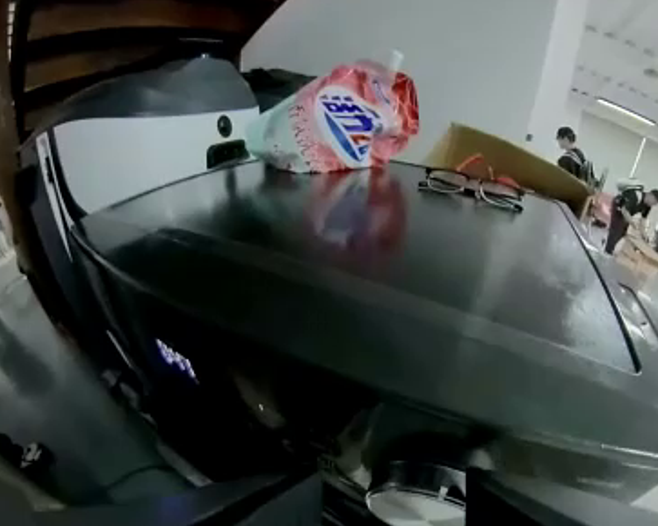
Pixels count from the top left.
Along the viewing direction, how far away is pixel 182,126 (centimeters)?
Approx. 57.8cm
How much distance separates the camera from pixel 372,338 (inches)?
Approx. 4.5in
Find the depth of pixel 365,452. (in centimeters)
Approx. 9.7cm
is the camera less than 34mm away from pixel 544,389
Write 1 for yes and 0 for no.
0
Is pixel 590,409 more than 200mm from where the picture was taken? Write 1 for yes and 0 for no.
0
